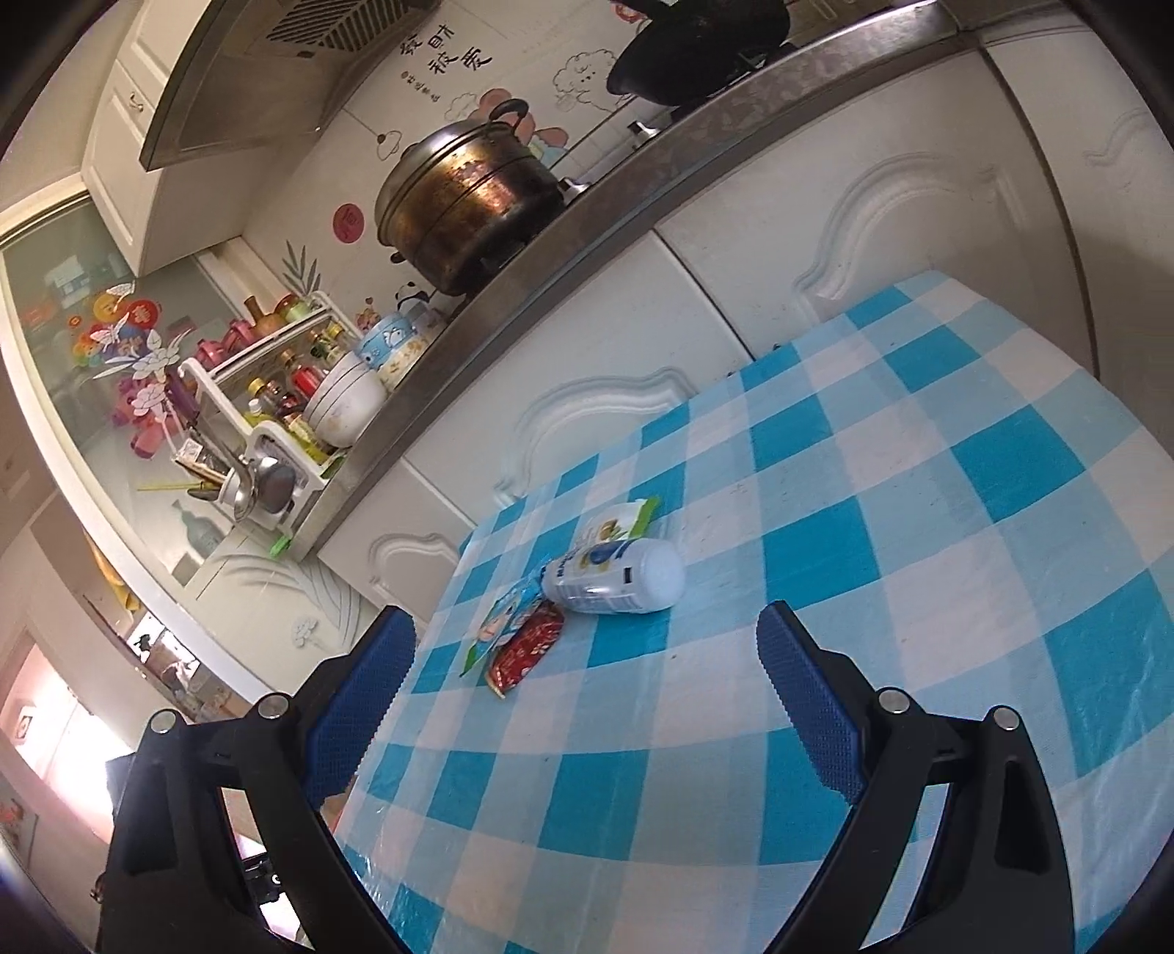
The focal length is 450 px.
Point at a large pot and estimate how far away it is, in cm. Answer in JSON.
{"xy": [467, 197], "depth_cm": 49.0}
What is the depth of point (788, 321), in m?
0.363
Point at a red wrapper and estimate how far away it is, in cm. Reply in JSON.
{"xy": [540, 630], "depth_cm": 28.6}
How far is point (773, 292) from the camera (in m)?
0.351
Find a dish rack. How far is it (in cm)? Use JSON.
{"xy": [221, 389], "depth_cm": 59.2}
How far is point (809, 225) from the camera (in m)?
0.306
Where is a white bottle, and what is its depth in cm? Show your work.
Position in the image: (625, 574)
Opposite edges: (612, 542), (614, 612)
Span in pixels = √((614 - 612)² + (612 - 542)²) = 70 px
Actual span ≈ 3.9 cm
Distance = focal length × actual span / span in pixels = 450 × 3.9 / 70 = 25.1 cm
